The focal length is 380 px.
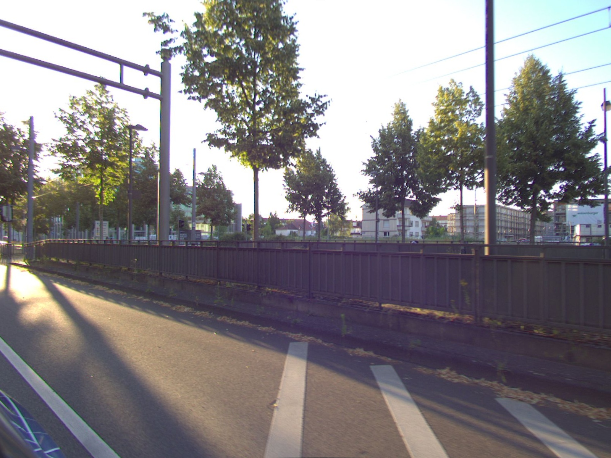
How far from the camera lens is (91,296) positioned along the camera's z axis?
1009cm

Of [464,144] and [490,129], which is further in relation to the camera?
[464,144]

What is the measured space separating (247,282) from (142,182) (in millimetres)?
31651

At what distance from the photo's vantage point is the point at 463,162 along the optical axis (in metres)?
14.8

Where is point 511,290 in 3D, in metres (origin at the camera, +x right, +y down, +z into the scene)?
(2.34, 0.67, 4.22)

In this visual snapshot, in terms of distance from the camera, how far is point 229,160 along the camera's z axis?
9434 millimetres

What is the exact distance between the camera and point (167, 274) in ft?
33.3

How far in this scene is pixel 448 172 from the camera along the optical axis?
1600 cm

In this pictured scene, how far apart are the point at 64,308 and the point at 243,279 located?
395 cm

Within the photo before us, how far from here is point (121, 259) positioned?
12.3 metres

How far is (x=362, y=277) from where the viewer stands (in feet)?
18.9

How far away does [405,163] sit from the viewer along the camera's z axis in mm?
29393

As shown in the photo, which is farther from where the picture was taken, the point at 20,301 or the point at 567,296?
the point at 20,301

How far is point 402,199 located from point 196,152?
1786cm

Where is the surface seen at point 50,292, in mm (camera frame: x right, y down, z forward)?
(-7026, 1712, 10864)

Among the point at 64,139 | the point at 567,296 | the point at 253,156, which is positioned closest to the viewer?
the point at 567,296

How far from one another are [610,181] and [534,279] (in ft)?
41.7

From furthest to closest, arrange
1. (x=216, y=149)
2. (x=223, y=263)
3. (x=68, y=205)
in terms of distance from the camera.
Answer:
(x=68, y=205)
(x=216, y=149)
(x=223, y=263)

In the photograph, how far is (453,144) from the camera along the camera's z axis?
15.0 meters

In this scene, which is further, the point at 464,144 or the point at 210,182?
the point at 210,182

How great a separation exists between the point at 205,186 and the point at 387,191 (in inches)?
1189

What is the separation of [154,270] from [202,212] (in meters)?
40.7

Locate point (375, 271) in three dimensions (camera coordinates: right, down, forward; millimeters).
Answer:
(1048, 607, 5578)
